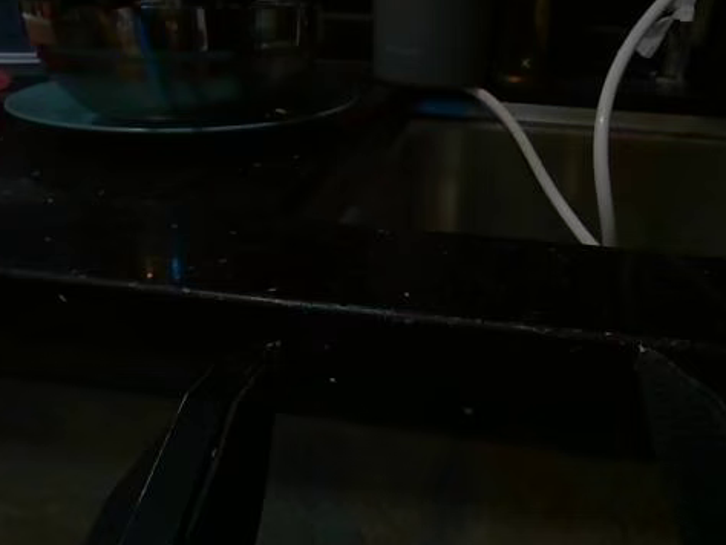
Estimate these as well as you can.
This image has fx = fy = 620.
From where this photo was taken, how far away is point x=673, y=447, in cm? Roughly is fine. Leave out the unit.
9

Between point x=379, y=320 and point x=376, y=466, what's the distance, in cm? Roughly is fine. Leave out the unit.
9

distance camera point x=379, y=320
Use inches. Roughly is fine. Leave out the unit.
7

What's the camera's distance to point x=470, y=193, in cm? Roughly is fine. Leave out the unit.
61

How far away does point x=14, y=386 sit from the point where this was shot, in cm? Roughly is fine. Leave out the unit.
27

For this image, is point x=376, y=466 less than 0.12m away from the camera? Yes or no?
no

